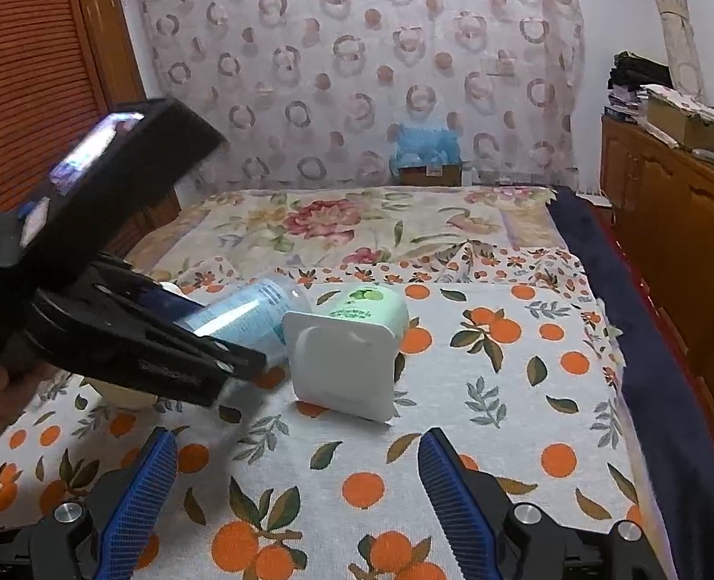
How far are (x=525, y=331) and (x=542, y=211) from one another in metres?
1.018

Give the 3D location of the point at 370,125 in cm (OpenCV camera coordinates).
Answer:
(9.6, -87.0, 193.5)

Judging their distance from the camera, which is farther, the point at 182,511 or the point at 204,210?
the point at 204,210

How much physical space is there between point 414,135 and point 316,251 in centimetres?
118.1

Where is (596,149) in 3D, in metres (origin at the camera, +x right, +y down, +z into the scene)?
(1.333, -0.793, 1.738)

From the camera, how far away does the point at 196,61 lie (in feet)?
5.916

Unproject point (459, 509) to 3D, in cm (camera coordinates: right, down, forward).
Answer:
(2.6, 5.1, 8.0)

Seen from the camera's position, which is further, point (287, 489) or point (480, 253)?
point (480, 253)

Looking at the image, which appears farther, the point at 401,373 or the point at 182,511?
the point at 401,373

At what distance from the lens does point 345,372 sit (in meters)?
0.205

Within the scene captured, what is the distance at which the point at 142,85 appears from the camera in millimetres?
1790

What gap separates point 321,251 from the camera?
40.56 inches

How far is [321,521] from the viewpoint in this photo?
160 millimetres

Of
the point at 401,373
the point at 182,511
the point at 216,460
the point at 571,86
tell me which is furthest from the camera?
the point at 571,86

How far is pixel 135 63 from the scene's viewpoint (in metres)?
1.705

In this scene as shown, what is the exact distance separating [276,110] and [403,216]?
4.036ft

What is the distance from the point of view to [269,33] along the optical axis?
5.594 ft

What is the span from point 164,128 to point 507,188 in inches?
54.42

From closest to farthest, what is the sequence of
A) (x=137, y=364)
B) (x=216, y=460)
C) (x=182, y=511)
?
1. (x=137, y=364)
2. (x=182, y=511)
3. (x=216, y=460)

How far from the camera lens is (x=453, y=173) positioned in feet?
5.880

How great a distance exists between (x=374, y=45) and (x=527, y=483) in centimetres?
203.4

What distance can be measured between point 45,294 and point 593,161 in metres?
2.314

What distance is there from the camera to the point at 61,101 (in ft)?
2.840
